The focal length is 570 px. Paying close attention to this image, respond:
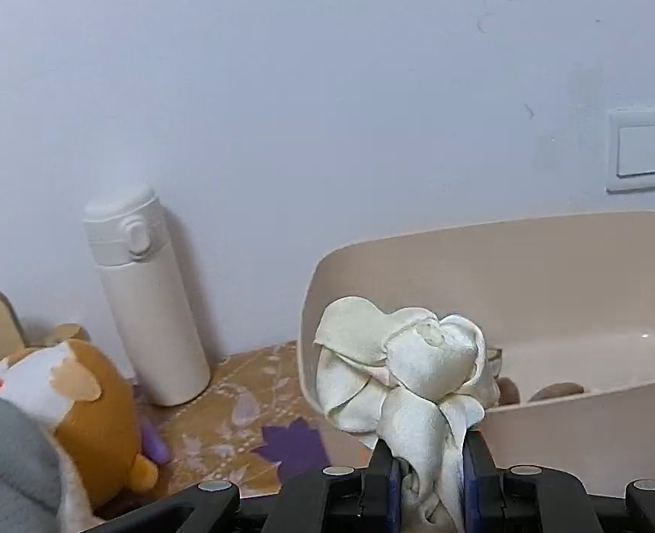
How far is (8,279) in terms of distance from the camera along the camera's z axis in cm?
46.9

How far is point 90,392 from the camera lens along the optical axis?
13.84 inches

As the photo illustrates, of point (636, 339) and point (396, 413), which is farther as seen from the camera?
point (636, 339)

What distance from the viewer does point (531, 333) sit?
0.445 meters

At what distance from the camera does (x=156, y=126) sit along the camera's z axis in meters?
0.445

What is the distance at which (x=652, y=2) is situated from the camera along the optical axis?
455 millimetres

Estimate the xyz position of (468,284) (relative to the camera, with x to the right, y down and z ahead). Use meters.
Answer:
(0.109, 0.014, 0.430)

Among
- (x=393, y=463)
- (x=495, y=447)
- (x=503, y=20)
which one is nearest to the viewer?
(x=393, y=463)

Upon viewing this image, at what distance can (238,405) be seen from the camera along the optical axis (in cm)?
46.2

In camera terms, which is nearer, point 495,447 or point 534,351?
point 495,447

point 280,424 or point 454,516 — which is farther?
point 280,424

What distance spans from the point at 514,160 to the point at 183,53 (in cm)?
31.0

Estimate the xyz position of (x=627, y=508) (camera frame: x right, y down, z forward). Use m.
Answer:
(0.051, 0.042, 0.082)

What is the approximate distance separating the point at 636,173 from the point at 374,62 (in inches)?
11.71

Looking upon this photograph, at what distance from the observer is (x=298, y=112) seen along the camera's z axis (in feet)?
1.511

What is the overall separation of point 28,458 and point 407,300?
0.957ft

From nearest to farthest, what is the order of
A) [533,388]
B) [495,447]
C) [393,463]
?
[393,463] → [495,447] → [533,388]

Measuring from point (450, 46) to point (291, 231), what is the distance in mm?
211

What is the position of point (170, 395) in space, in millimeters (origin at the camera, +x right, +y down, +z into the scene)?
(-138, 107, 469)

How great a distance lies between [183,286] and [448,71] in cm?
28.6

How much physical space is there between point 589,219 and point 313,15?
0.893 feet

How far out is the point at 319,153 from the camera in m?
0.477

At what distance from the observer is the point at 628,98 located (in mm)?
496
